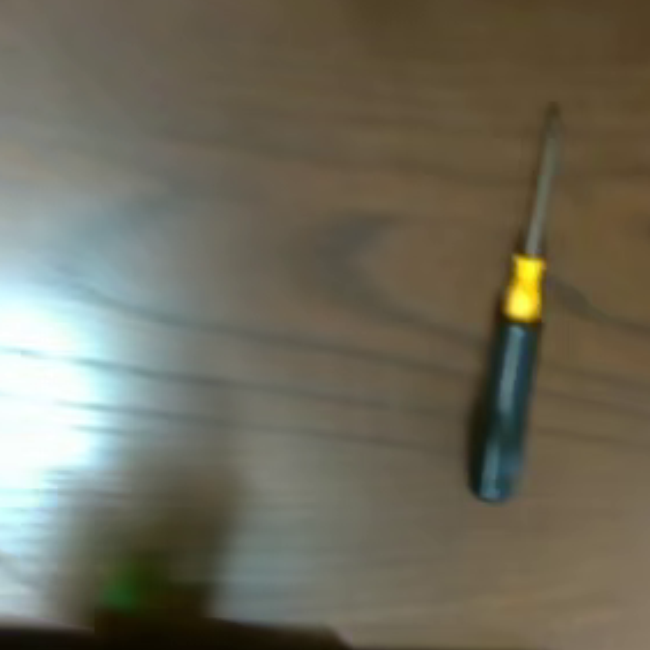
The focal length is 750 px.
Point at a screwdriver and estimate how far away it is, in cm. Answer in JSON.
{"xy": [503, 406], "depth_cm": 28.1}
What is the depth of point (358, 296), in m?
0.280
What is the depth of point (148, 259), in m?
0.268
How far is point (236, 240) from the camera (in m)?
0.269
